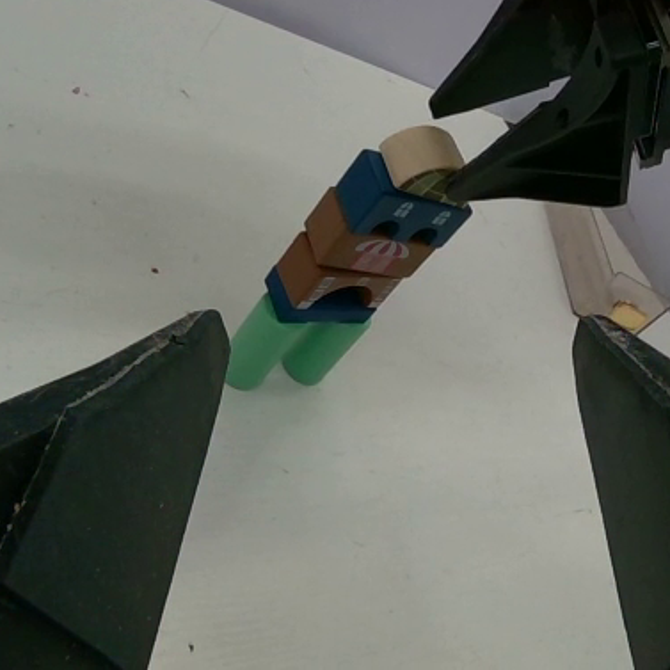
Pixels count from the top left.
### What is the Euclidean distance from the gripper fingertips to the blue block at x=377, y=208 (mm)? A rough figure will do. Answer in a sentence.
The gap is 177 mm.

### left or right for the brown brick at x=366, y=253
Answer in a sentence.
That's left.

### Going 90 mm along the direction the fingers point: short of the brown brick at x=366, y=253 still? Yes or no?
yes

